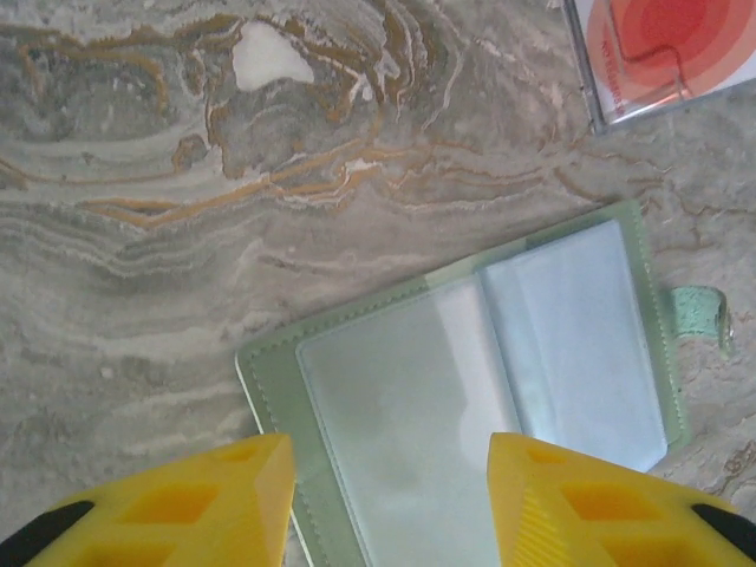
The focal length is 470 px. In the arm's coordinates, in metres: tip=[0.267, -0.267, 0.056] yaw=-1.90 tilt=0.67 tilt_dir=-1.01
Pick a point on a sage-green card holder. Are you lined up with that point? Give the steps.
Sage-green card holder: at (541, 337)
Spot straight below the gripper: (325, 417)
Offset right in the picture ≈ 0.079 m
Offset up in the picture ≈ 0.021 m
Picture right, in the arm's axes = (cos(yaw), sin(yaw)) = (cos(-1.90), sin(-1.90)) = (-0.323, -0.946)
Picture up, in the arm's axes = (-sin(yaw), cos(yaw)) = (0.946, -0.323)
Move = offset right * picture right + offset up * picture up = 0.079 * (-0.323, -0.946) + 0.021 * (0.946, -0.323) = (-0.006, -0.082) m
Target = tip + move = (0.267, -0.267) + (-0.006, -0.082) = (0.261, -0.349) m
Length of the move = sqrt((-0.006)^2 + (-0.082)^2) = 0.082 m
Lined up (within 0.02 m)? 0.082 >= 0.02, so no
